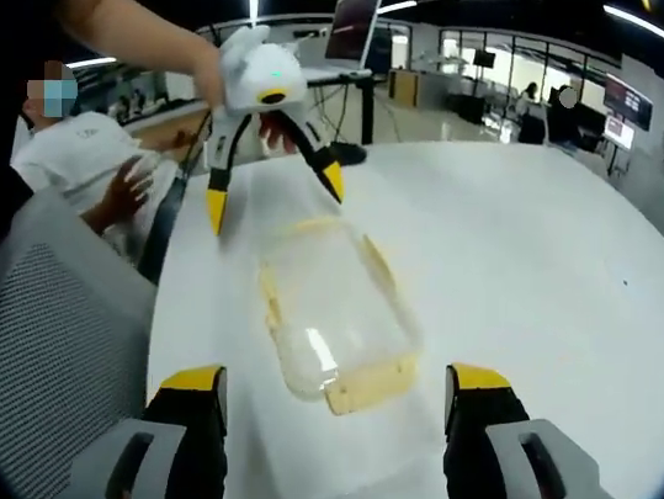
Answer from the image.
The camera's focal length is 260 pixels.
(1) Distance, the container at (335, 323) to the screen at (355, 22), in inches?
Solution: 26.1 inches.
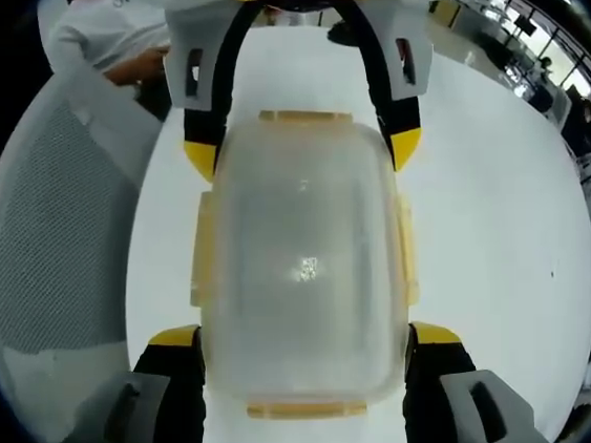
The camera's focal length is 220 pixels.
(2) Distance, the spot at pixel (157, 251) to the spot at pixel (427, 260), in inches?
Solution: 10.1 inches.
